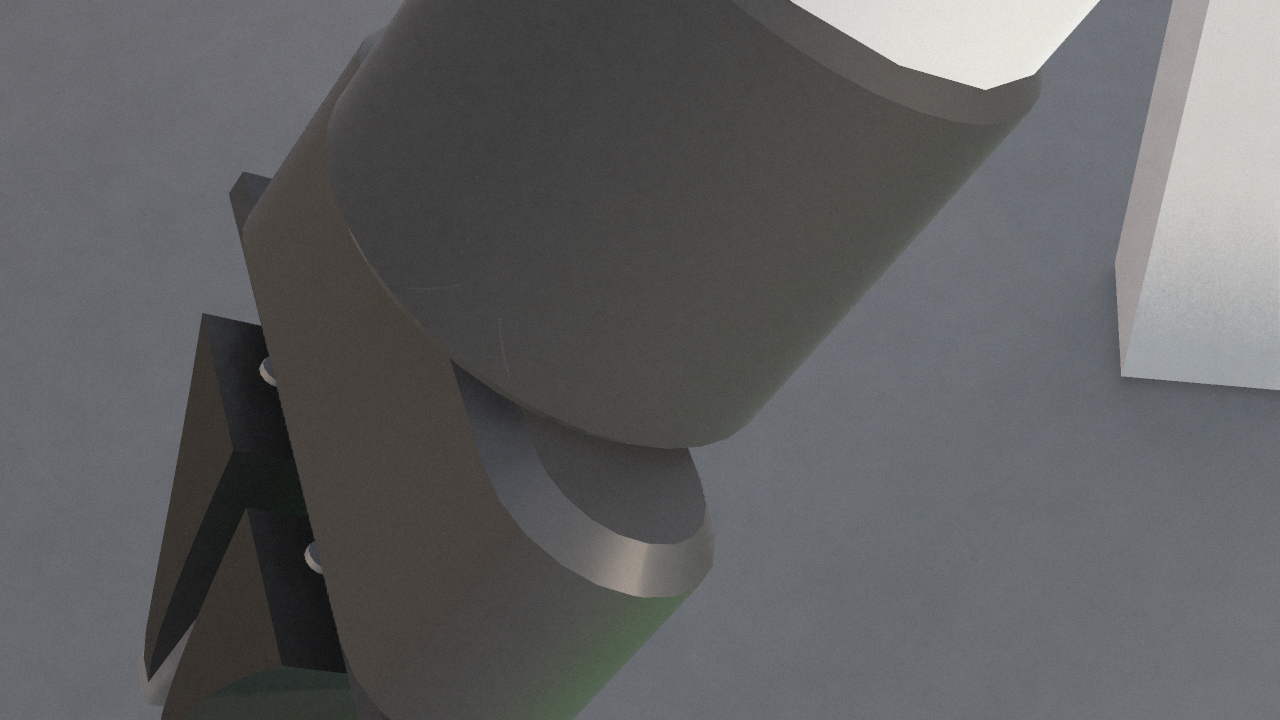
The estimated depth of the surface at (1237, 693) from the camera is 1.818 m.
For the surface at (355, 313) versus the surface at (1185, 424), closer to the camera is the surface at (355, 313).
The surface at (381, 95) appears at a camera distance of 0.271 m.
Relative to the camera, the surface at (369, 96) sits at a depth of 0.273 m.
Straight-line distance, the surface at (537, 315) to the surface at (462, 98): 0.027 m.
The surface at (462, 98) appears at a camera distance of 0.258 m.
